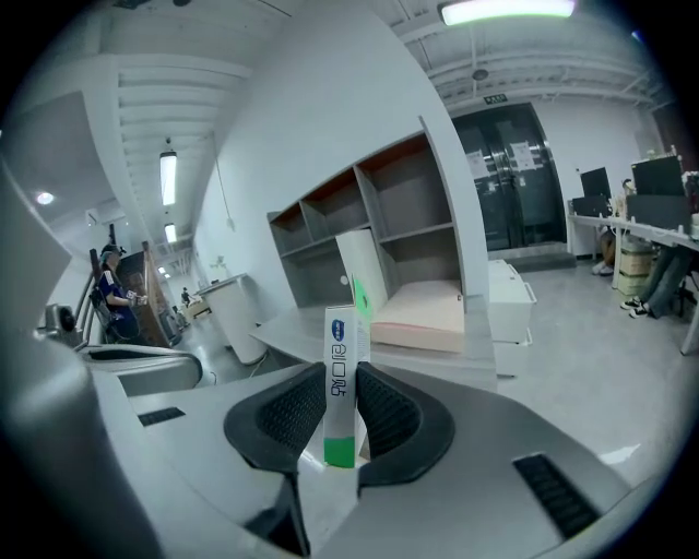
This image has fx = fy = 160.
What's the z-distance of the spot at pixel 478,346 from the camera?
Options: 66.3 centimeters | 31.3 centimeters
31.3 centimeters
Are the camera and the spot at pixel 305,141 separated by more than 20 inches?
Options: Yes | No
Yes
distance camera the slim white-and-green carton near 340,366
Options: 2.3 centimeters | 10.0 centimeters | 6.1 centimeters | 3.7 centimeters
10.0 centimeters
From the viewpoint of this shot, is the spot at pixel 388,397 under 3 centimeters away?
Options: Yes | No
No
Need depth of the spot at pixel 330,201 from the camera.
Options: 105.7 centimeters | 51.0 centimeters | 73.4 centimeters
73.4 centimeters
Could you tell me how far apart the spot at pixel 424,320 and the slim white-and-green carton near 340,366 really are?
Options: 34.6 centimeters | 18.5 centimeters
34.6 centimeters
